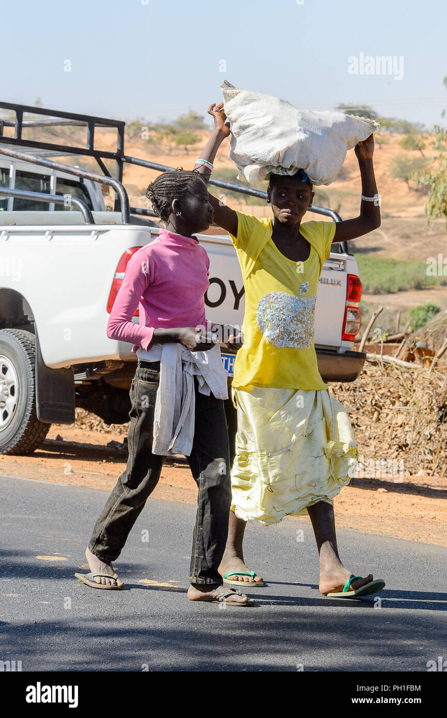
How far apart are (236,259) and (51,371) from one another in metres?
1.80

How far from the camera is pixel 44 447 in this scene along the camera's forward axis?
19.2 meters

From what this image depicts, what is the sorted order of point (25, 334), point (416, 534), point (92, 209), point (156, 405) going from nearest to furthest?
point (156, 405) → point (416, 534) → point (25, 334) → point (92, 209)

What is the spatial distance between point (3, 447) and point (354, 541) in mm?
5031

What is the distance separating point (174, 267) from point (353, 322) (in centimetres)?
829

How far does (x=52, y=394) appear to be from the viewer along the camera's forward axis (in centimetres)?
1518

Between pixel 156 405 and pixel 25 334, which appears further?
pixel 25 334

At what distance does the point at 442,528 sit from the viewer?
13703 millimetres

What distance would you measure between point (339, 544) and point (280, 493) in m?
3.24

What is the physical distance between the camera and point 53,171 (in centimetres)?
1969

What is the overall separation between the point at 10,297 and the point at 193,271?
28.2ft

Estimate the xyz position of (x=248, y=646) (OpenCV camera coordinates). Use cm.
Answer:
(9, 108, 698)

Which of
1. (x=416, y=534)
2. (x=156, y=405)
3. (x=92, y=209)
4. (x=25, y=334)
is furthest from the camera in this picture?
(x=92, y=209)

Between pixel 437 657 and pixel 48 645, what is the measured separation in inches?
56.7

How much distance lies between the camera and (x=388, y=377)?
22.7 m

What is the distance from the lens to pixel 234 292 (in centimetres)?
1468

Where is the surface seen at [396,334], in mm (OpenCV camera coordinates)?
(2656, -370, 28609)

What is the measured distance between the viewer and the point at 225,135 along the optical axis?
28.1ft

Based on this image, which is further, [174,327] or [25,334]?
[25,334]

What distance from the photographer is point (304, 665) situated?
21.6 feet

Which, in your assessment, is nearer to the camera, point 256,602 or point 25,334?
point 256,602

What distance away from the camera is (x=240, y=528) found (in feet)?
29.5
